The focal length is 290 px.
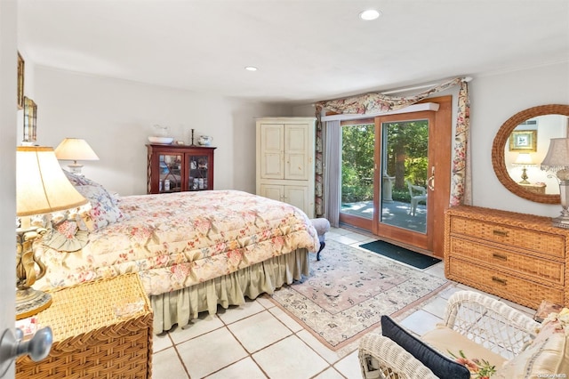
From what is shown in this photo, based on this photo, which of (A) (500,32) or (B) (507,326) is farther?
(A) (500,32)

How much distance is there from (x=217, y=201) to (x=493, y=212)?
2.96 meters

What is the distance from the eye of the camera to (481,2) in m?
1.79

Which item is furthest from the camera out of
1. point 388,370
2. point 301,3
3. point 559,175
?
point 559,175

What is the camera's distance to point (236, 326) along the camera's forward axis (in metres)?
2.23

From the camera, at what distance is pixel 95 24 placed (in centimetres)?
219

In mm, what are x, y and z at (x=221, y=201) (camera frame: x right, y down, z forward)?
(-682, 131, 3139)

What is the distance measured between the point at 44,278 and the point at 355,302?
2294mm

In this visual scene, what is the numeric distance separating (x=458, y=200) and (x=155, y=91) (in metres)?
4.26

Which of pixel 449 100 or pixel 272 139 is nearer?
pixel 449 100

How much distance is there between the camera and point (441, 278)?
10.3 feet

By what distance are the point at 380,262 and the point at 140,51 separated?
3.48 m

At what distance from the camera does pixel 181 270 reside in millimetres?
2109

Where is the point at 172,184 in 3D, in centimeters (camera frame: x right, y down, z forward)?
(-159, -7, 412)

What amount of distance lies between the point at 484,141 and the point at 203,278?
10.9 feet

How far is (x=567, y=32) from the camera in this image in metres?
2.20

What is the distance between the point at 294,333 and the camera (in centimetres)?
216

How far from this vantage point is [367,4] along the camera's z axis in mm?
1826

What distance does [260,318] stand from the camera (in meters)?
2.36

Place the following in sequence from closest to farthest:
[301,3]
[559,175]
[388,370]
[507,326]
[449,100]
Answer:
[388,370] < [507,326] < [301,3] < [559,175] < [449,100]

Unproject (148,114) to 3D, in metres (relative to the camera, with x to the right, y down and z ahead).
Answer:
(-1.94, -1.08, 4.13)

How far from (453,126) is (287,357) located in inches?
128
